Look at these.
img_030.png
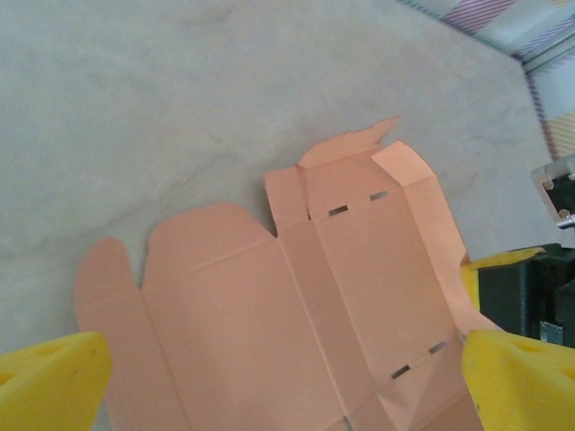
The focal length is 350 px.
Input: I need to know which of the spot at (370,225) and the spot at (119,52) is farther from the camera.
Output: The spot at (370,225).
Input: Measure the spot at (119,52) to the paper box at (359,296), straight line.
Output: 26.2 centimetres.
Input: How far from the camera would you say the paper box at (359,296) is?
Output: 29.0 centimetres.
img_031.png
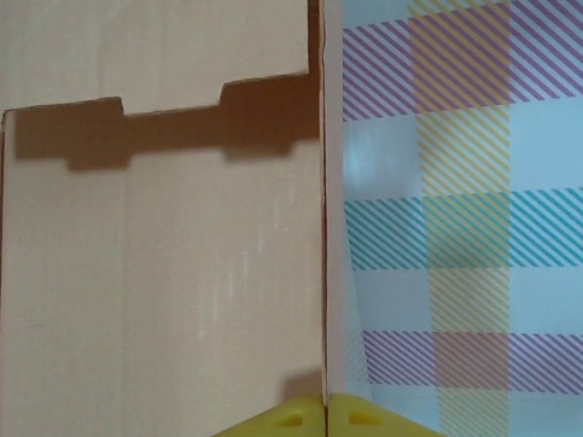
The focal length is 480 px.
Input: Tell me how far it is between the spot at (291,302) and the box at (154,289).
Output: 4.0 centimetres.
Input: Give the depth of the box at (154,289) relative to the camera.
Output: 13.4 centimetres.
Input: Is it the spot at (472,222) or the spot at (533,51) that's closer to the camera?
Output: The spot at (533,51).
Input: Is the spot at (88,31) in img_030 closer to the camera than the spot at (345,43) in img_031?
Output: Yes.
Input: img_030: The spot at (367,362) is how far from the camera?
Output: 27.9 centimetres.
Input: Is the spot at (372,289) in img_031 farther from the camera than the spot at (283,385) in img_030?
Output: Yes.
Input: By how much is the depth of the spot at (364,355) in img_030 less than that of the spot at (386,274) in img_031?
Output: 26.8 centimetres.
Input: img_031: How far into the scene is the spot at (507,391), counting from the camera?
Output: 56.2 centimetres.
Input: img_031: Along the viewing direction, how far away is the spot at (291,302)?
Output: 12.2 centimetres.
